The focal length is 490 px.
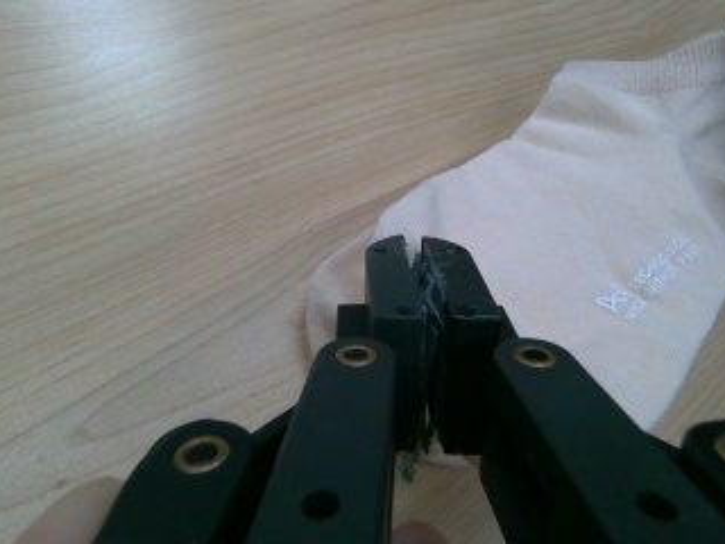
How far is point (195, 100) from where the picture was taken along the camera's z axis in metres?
0.180

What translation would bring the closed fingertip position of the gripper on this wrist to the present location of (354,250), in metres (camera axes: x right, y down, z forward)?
(-0.013, -0.014, 0.037)

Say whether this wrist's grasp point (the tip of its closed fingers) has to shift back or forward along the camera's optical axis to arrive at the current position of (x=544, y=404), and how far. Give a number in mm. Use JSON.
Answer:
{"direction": "back", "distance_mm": 51}

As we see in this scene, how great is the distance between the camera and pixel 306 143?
0.181 metres

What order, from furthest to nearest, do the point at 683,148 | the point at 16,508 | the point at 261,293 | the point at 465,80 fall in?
1. the point at 465,80
2. the point at 683,148
3. the point at 261,293
4. the point at 16,508

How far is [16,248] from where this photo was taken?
13.7cm

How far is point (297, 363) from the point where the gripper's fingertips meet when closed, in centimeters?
4.1

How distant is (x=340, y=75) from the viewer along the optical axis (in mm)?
205

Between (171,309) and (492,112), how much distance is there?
156 mm

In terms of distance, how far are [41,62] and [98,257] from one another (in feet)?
0.283

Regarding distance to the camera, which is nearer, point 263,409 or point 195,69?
point 263,409

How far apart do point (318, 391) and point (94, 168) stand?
129 millimetres

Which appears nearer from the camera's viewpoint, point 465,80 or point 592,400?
point 592,400

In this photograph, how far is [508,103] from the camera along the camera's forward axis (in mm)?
220

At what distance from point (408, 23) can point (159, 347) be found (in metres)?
0.189

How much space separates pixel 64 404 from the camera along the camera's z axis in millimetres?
120

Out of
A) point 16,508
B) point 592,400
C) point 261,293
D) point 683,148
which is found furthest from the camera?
point 683,148

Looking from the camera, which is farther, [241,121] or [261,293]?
[241,121]

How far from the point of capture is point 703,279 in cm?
16.2

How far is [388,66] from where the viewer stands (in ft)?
0.703

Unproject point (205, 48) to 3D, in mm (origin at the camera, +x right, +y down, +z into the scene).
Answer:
(-63, -89, 196)

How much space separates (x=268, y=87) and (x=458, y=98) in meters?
0.082

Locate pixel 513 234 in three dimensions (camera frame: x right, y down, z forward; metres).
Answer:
(0.048, -0.012, 0.156)

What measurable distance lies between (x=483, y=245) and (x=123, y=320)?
0.345 ft

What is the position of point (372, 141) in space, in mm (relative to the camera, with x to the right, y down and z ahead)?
(4, -50, 188)

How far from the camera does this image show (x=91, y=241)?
0.143 m

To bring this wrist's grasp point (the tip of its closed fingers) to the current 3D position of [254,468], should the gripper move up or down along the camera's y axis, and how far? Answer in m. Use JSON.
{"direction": "down", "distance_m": 0.016}
